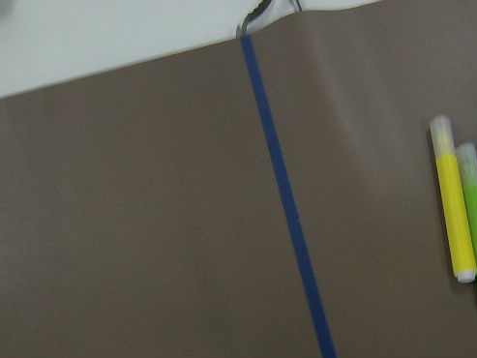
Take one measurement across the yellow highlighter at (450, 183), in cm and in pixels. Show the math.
Real span ≈ 13.6 cm
Opposite edges: (439, 116), (466, 281)
Span in pixels = √((466 − 439)² + (281 − 116)²) = 167 px
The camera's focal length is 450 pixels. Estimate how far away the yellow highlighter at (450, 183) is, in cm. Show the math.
Distance from the camera = focal length × real span / span in pixels = 450 × 13.6 / 167 = 36.6 cm
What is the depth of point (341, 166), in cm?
37.4
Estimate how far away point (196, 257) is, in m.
0.380
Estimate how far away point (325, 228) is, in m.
0.366
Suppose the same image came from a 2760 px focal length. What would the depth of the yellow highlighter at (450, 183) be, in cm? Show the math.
Distance from the camera = focal length × real span / span in pixels = 2760 × 13.6 / 167 = 224.8 cm
